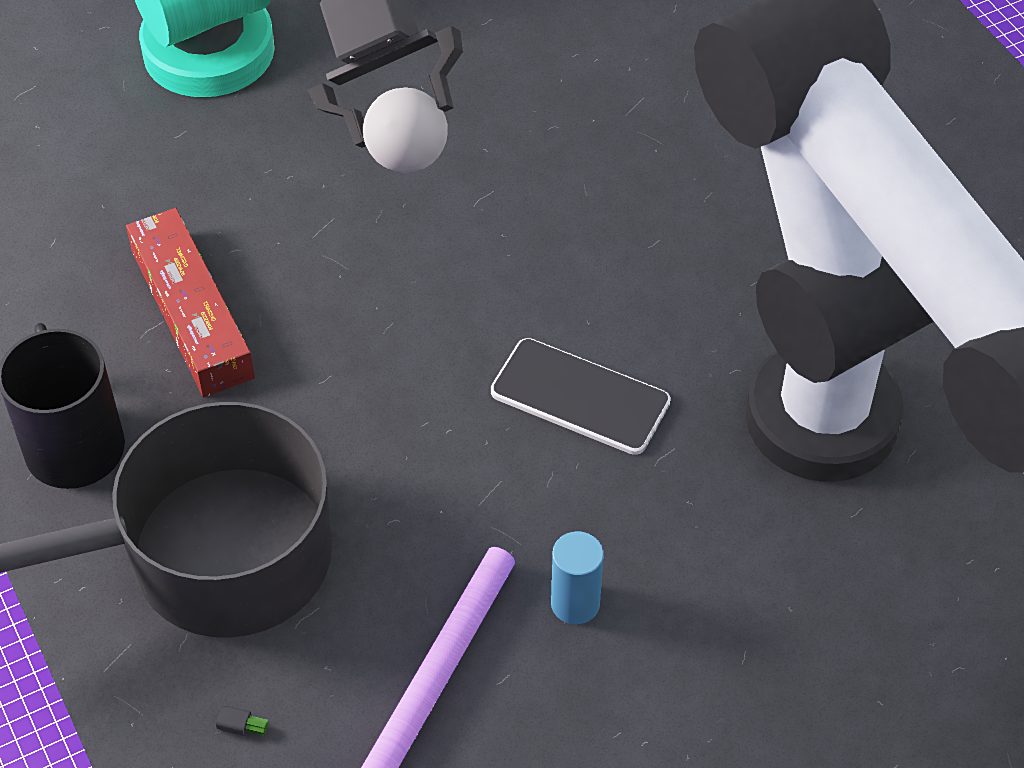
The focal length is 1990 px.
point (x=77, y=337) depth from viewpoint: 1.7 m.
camera depth of the pot seen at (x=212, y=520): 1.7 m.
the cylinder seen at (x=576, y=577) z-depth: 1.6 m.
nearer to lens (the mug seen at (x=70, y=431) / point (x=908, y=96)): The mug seen at (x=70, y=431).
camera range to the box seen at (x=190, y=302): 1.8 m.
point (x=151, y=13) distance from lens: 1.9 m.
depth of point (x=89, y=432): 1.7 m.
sensor-to-point (x=314, y=120) distance: 2.0 m.
